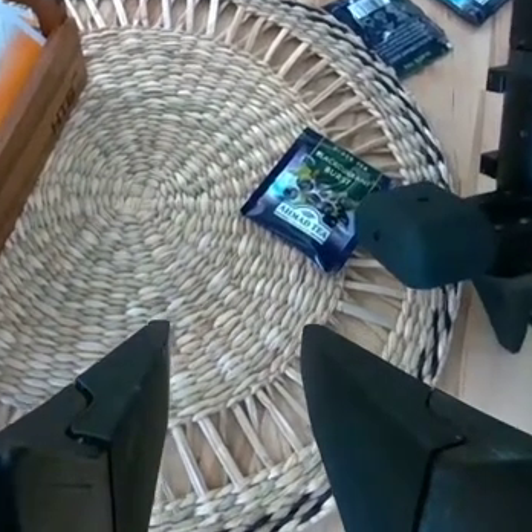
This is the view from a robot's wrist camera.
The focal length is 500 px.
The dark sachet at column 323, row 197 lies roughly 18.7 cm from the fingertips.
